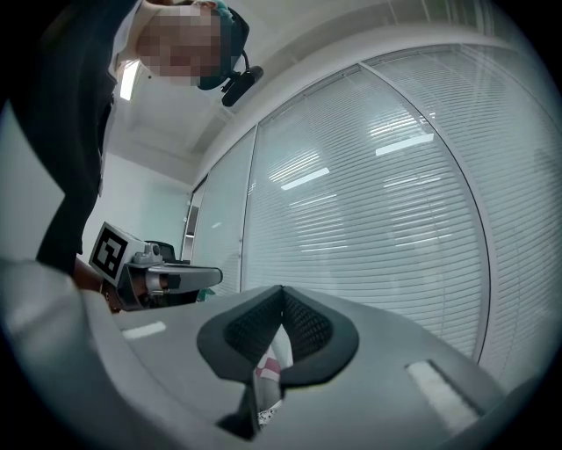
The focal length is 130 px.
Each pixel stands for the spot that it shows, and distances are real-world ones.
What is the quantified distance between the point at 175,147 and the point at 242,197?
288.8 cm

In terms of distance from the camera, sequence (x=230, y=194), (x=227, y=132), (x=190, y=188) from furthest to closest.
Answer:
(x=190, y=188)
(x=227, y=132)
(x=230, y=194)

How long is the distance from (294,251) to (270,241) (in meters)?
0.17

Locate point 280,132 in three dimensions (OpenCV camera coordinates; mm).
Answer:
(-12, -689, 917)

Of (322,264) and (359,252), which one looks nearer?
(359,252)

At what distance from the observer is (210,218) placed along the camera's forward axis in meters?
1.32

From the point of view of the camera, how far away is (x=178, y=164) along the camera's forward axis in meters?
2.31

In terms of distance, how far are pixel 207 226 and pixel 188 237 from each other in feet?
4.17

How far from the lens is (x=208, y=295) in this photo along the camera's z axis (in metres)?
0.69

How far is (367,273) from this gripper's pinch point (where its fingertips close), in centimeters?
41.7

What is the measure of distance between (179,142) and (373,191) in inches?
148.18

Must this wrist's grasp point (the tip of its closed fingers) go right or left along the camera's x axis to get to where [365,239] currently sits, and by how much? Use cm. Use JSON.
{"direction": "right", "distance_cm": 29.7}

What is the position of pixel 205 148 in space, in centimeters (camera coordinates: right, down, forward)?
(-182.7, -174.2, 267.5)

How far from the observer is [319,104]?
2.400ft

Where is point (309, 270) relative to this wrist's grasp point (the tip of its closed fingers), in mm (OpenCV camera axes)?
(119, 150, 409)

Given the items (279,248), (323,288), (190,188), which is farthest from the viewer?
(190,188)

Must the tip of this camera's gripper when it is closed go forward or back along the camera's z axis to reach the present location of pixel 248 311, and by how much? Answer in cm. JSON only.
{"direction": "back", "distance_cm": 4.7}

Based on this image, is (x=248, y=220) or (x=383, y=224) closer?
(x=383, y=224)

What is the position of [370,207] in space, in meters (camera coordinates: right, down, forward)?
(0.318, -0.046, 0.424)

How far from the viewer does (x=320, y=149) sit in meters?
0.63

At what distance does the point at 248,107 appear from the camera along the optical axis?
5.578 feet

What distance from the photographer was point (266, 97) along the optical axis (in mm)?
1365

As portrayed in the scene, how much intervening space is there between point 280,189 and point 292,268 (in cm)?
43.4

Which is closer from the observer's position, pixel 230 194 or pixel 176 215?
pixel 230 194

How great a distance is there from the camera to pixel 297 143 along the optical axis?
0.76 m

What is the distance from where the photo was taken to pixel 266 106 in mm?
1257

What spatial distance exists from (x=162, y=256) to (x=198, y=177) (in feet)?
6.55
